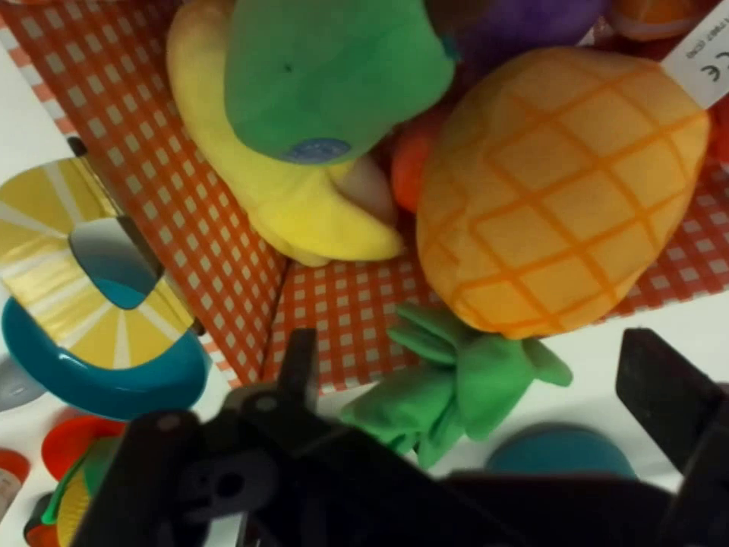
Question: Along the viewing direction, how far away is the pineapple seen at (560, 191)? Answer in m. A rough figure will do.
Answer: 0.16 m

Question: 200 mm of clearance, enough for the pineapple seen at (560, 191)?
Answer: yes

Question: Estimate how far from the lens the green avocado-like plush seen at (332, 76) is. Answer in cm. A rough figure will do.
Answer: 15 cm

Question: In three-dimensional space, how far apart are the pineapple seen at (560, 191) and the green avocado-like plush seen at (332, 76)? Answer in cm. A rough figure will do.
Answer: 7 cm

